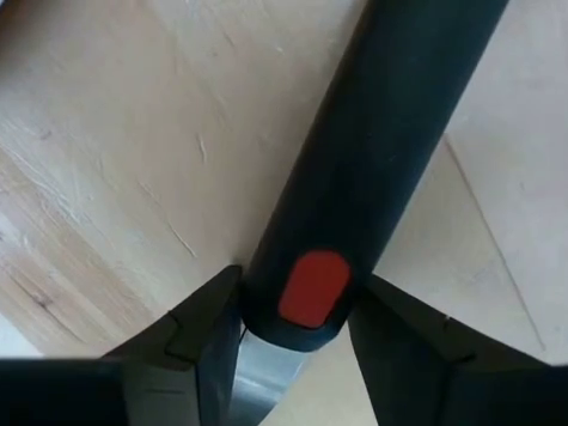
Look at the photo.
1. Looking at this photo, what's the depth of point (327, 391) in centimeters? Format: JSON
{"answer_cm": 11.9}
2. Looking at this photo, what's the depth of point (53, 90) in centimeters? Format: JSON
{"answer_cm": 8.3}
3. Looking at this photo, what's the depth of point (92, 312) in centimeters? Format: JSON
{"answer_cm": 10.5}
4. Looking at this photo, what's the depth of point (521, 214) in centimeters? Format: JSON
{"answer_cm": 9.9}
